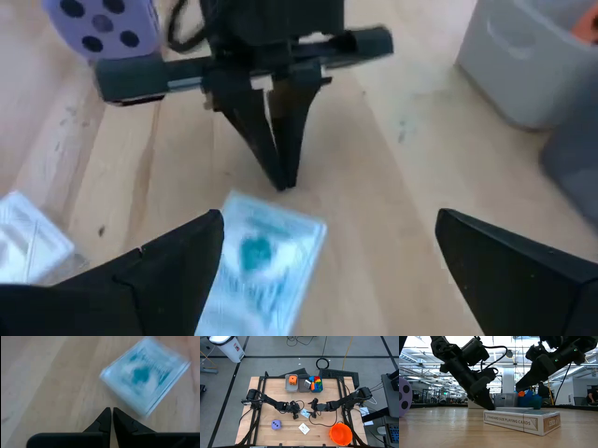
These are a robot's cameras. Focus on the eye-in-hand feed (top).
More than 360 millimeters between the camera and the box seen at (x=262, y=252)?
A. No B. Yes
A
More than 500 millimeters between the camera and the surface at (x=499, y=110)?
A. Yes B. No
B
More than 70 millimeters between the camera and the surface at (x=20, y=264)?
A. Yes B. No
A
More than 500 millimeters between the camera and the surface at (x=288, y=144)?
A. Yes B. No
B
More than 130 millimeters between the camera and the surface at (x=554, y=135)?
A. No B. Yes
B
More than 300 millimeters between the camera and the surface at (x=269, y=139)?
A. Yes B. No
B
